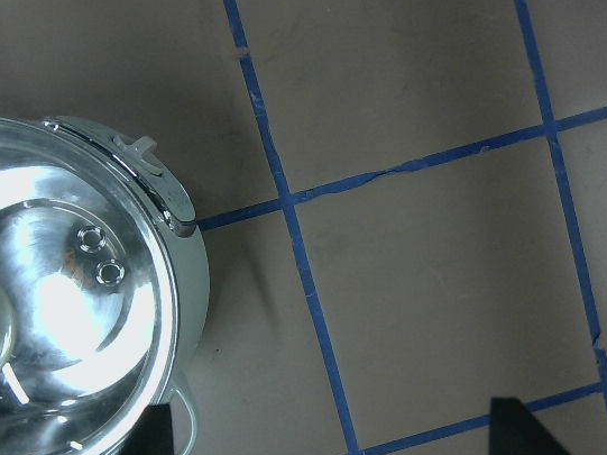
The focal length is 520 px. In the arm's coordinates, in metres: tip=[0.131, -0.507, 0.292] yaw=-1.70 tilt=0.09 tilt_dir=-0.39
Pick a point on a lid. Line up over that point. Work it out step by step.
Lid: at (53, 297)
Spot straight below the gripper: (295, 283)
Gap right in the picture ≈ -0.190 m
Gap up in the picture ≈ 0.001 m
Picture right, in the arm's axes = (cos(yaw), sin(yaw)) = (cos(-1.70), sin(-1.70)) = (-0.129, -0.992)
Picture up, in the arm's axes = (-sin(yaw), cos(yaw)) = (0.992, -0.129)
Move = gap right · picture right + gap up · picture up = -0.190 · (-0.129, -0.992) + 0.001 · (0.992, -0.129) = (0.026, 0.188) m
Goal = tip + move = (0.131, -0.507) + (0.026, 0.188) = (0.157, -0.319) m
Distance to move = √(0.026² + 0.188²) = 0.190 m
Already lined up (within 0.02 m)? 0.190 ≥ 0.02, so no
